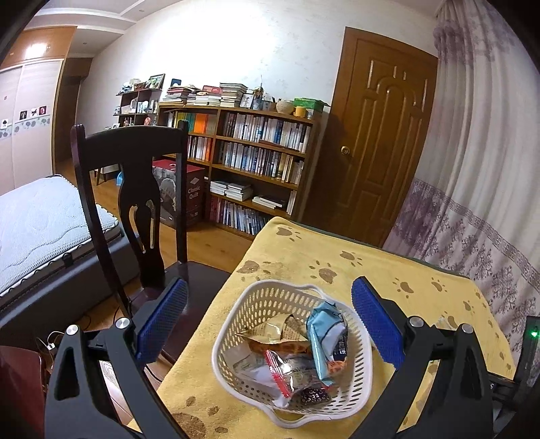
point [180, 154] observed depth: 0.6 m
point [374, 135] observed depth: 1.4 m
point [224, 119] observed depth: 1.6 m
